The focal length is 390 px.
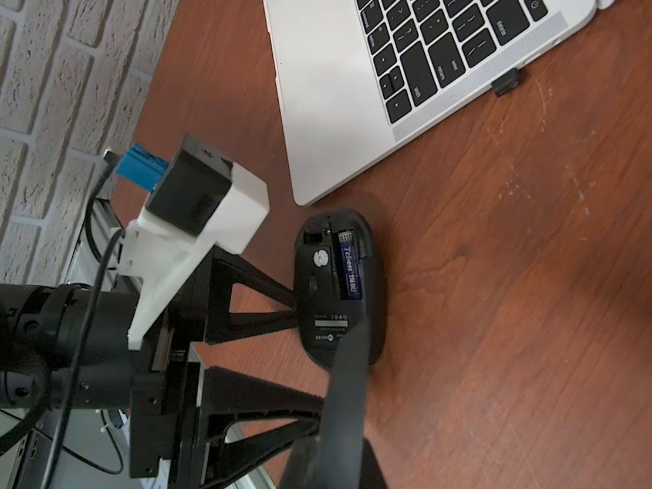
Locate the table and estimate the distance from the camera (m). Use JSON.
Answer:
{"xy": [644, 319], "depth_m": 0.163}

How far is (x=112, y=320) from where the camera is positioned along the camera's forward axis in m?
0.197

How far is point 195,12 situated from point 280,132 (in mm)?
304

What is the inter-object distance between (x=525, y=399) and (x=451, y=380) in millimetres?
39

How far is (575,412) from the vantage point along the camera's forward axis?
0.175 metres

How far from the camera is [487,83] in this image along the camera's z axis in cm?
22.5

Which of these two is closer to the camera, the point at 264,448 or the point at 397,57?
the point at 264,448

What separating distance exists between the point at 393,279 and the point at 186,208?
136mm

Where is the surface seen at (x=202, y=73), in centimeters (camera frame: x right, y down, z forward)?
(-15.4, -20.0, 49.8)

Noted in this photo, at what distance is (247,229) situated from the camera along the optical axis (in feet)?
0.600

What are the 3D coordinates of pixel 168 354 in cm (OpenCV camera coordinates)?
(-7.7, 5.0, 19.7)

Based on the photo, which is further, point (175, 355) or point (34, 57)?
point (34, 57)

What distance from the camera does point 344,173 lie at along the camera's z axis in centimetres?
29.0

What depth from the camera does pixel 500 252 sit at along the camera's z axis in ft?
0.688

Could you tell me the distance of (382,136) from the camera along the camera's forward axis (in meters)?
0.272

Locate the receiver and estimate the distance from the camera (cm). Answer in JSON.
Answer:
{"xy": [507, 81], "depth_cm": 21.7}

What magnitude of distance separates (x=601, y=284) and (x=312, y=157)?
213mm

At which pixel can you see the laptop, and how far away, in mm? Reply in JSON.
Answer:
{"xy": [321, 44], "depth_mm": 336}

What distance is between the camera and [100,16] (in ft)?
1.926

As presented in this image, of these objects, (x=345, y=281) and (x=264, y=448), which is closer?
(x=264, y=448)
